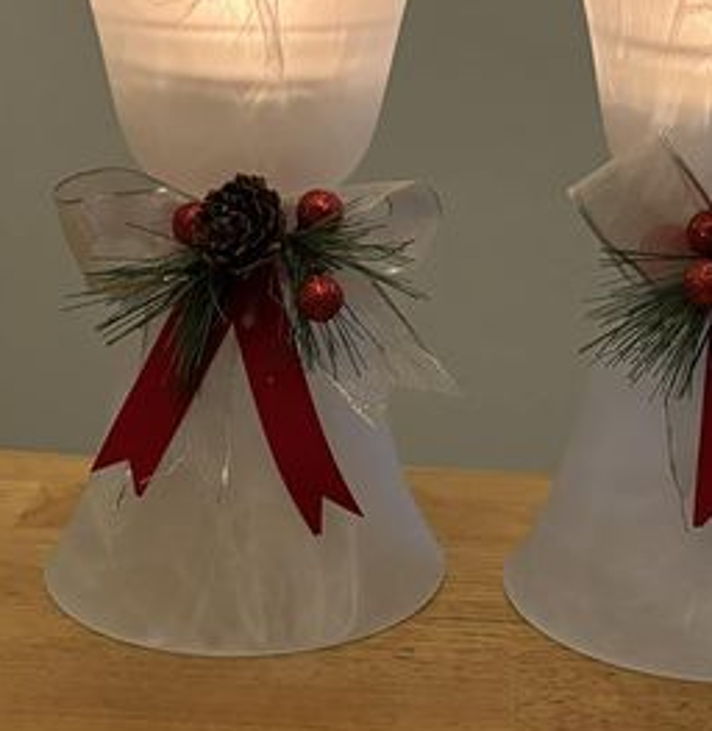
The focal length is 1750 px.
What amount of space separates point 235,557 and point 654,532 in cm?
15

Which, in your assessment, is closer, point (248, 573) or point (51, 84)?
point (248, 573)

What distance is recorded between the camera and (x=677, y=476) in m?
0.62

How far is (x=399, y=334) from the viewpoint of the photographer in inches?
25.3

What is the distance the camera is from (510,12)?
899 millimetres

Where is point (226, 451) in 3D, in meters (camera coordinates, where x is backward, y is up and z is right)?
(-0.64, -0.03, -0.05)

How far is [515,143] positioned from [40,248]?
270 mm

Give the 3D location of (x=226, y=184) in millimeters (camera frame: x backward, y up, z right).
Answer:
(-610, 63, -45)

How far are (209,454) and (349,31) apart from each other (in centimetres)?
16

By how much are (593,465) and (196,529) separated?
5.8 inches

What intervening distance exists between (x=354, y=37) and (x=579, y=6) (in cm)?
31

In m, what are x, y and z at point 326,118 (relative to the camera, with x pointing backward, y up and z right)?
(-0.62, 0.09, -0.01)

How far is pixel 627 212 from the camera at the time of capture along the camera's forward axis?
598mm

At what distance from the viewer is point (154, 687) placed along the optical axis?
0.62 meters

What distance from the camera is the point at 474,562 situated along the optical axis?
0.72 m

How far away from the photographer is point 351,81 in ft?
2.04

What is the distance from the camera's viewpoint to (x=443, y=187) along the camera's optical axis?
3.09 ft

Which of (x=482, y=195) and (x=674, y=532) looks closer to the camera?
(x=674, y=532)

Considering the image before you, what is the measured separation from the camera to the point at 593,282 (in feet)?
3.13

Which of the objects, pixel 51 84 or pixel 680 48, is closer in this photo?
pixel 680 48

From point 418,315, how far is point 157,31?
392mm
